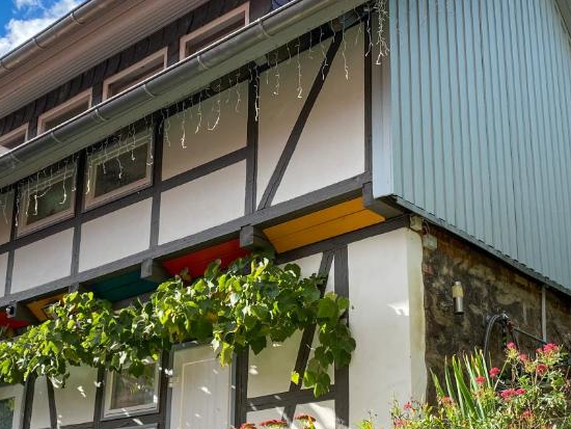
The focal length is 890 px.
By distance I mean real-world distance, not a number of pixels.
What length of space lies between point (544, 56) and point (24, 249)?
6469mm

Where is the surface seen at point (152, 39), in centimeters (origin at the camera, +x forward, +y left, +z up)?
(1020, 153, 199)

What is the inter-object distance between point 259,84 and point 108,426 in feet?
12.4

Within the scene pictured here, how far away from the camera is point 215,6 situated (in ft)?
31.3

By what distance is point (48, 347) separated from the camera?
28.2ft

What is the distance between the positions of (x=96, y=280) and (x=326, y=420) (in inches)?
127

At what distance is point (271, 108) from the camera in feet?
26.8

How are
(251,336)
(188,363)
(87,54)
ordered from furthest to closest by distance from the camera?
(87,54), (188,363), (251,336)

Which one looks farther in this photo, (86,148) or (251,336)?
(86,148)

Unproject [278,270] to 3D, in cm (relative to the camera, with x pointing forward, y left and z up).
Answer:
(737, 6, -47)

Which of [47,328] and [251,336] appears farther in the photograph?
[47,328]

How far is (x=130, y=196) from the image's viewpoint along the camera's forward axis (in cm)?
915

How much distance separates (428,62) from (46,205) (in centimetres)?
481

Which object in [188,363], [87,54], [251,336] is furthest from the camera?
[87,54]

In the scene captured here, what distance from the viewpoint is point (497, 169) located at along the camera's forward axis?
8.89m

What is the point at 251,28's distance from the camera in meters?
7.03

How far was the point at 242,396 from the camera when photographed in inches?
311

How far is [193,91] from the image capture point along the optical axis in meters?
7.87

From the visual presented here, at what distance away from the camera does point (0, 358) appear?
9.26m

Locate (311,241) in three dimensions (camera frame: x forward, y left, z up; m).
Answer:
(7.86, -0.23, -0.24)

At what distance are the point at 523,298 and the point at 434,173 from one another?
2.04 metres

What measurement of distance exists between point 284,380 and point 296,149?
6.64 feet
